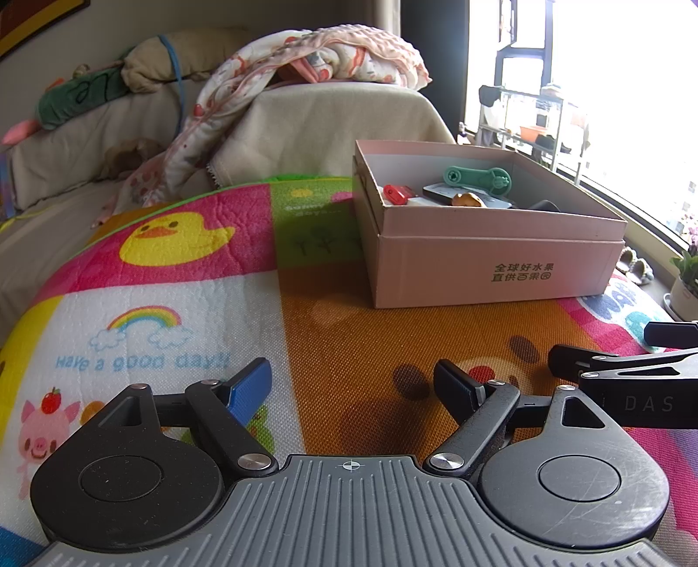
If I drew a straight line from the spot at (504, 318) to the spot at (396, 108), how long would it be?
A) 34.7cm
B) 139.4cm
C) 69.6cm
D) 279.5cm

A)

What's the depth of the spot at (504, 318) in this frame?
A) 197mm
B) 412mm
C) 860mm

A)

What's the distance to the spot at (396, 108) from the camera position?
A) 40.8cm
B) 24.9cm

A)

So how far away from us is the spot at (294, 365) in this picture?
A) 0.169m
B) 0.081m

A)

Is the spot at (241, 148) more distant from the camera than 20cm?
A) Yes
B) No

A)

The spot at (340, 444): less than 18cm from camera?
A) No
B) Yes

B)

